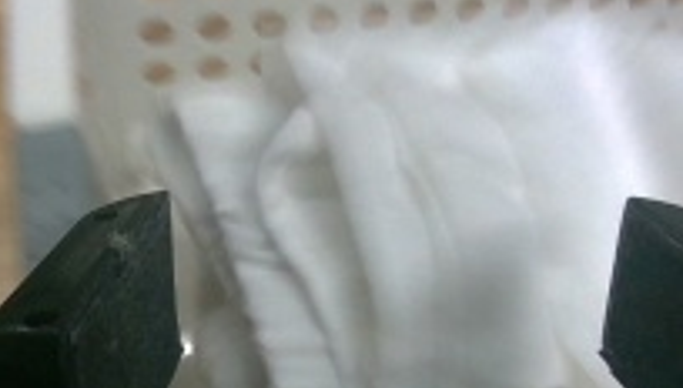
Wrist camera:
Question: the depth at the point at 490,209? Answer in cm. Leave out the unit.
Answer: 18.9

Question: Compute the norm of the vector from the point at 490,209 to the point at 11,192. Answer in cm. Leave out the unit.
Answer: 13.1

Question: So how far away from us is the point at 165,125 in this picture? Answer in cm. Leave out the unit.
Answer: 20.7

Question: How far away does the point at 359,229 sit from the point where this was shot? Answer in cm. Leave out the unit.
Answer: 18.1

